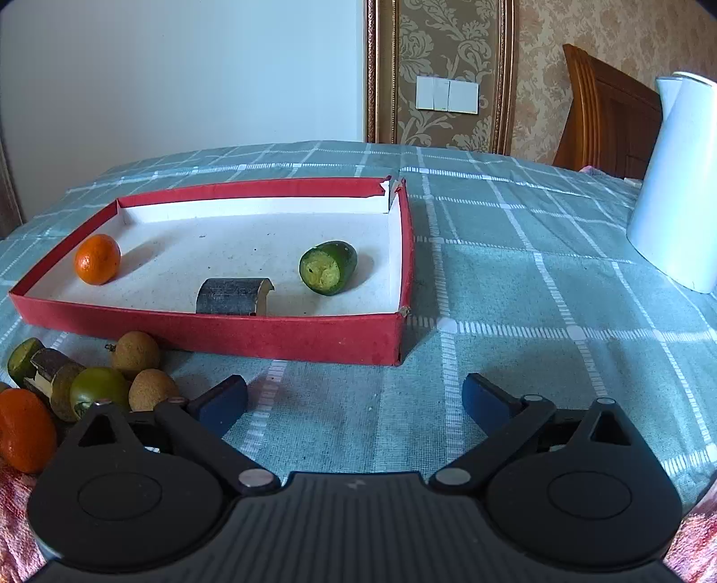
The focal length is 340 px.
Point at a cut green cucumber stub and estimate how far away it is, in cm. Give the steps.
Location: (327, 266)
Opposite edges: (312, 290), (342, 241)
Apparent size = √((342 − 312)² + (290 − 241)²) = 57 px
Physical size ≈ 3.6 cm
Depth = focal length × physical size ÷ apparent size = 340 × 3.6 ÷ 57 = 21.5 cm
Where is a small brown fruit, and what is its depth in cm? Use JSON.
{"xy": [153, 385], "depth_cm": 12.8}
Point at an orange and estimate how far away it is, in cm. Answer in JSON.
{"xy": [98, 256], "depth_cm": 20.8}
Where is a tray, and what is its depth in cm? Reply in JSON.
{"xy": [178, 237], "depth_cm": 27.9}
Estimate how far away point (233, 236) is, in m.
0.28
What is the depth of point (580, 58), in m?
0.64
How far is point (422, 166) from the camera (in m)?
0.45
